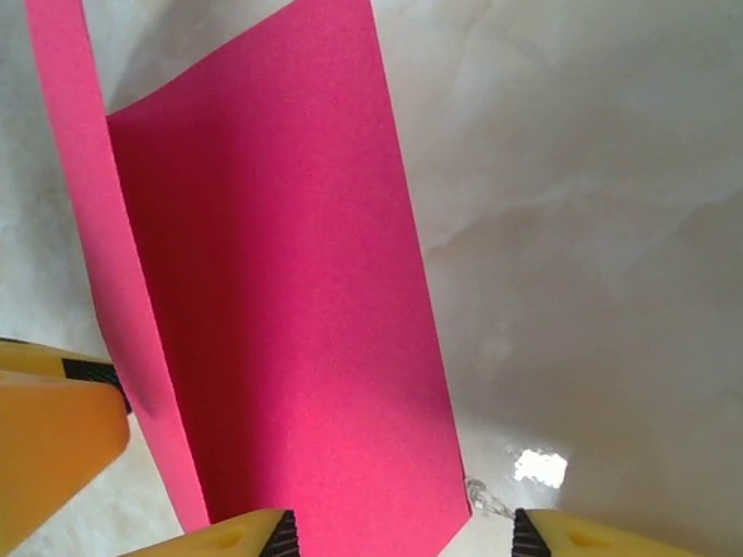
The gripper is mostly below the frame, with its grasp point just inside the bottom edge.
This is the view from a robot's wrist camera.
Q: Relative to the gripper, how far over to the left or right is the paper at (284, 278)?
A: 0.025 meters to the left to line up with the paper.
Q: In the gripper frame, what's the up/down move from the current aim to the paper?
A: Target offset 0.025 meters up.
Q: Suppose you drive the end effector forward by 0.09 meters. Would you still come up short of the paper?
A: No
